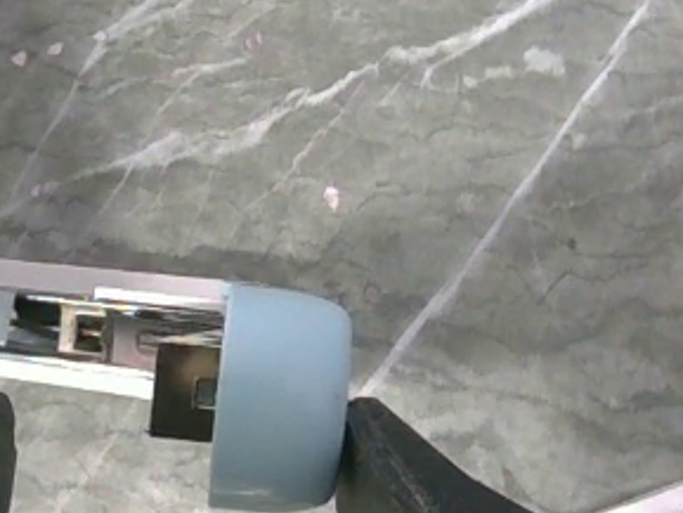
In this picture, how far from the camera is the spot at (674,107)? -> 222 millimetres
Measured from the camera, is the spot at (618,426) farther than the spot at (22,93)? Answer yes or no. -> no
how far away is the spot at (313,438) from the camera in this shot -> 122 millimetres
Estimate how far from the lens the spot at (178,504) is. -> 245 millimetres
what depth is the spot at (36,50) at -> 262 millimetres
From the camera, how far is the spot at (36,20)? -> 263 millimetres
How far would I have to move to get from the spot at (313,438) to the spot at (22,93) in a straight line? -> 174 millimetres
